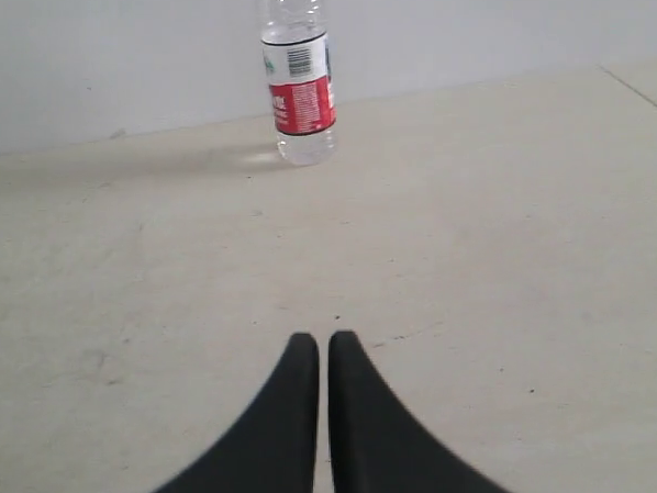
distance from the surface at 58,404 to the surface at 213,281 is roughly 0.134 m
distance from the surface at 544,165 to the surface at 353,159 is roughly 0.184 m
distance from the surface at 121,299 to the surface at 601,171 is roughly 0.421 m
The surface at 121,299 sits 0.428 m from the camera.
Given the surface at 213,281 and the surface at 353,159, the farther one from the lens is the surface at 353,159.
The distance between the camera and the surface at 544,165 comes out to 0.502 m.
